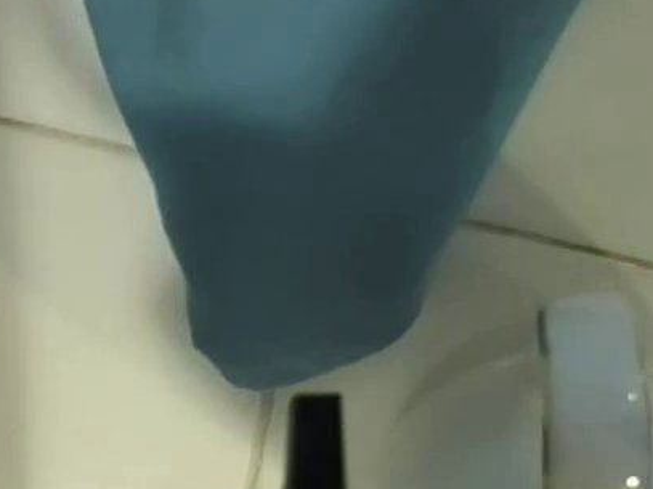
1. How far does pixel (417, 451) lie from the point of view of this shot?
0.229 meters
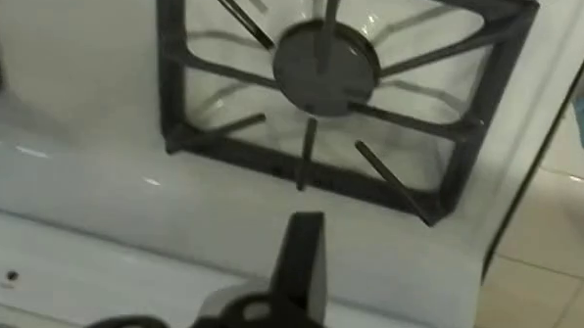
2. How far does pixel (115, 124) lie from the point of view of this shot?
0.646 meters
